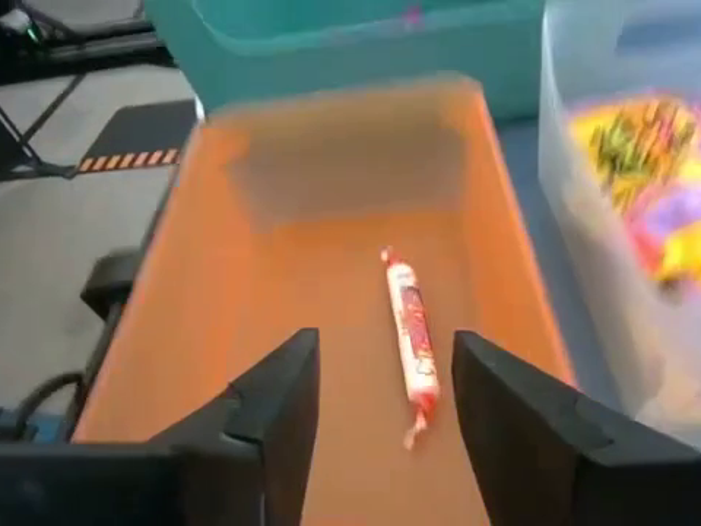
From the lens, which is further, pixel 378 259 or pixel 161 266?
pixel 378 259

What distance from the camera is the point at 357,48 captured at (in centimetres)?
23.9

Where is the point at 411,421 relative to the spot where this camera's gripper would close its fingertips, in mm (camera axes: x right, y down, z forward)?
(13, 41, 69)

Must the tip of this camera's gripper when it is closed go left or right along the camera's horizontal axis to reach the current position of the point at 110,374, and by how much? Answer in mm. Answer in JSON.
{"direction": "left", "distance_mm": 77}

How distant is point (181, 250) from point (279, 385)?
0.120m

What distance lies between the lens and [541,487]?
68mm

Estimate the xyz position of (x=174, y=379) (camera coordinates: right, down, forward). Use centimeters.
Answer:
(-6.1, 4.0, 16.2)

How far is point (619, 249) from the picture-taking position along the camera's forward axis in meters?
0.155

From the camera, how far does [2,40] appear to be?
436 mm

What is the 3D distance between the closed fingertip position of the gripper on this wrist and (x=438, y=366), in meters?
0.088

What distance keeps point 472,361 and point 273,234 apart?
6.75 inches

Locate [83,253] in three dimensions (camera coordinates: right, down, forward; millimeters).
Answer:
(-878, -31, 1540)

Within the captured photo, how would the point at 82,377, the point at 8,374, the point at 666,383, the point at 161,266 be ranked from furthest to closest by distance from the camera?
1. the point at 8,374
2. the point at 82,377
3. the point at 161,266
4. the point at 666,383

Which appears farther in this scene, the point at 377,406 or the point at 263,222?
the point at 263,222

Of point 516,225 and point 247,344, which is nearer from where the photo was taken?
point 516,225

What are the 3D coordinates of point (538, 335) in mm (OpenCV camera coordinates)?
(51, 20, 128)

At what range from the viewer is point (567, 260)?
0.217m

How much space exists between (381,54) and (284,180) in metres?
0.081

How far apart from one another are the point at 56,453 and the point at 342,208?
0.718ft

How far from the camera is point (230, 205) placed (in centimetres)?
22.4

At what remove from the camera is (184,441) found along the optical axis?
5.7 cm

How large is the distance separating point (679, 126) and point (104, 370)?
0.251 meters

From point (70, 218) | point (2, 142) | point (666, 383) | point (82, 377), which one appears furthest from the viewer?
point (2, 142)

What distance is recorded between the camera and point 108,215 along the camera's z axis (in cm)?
165.7

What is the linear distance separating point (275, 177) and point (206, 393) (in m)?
0.111

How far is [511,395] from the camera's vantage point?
7.6 cm

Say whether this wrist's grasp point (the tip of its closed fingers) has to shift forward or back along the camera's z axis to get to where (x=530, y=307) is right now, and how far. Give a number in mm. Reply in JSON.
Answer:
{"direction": "forward", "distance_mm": 26}
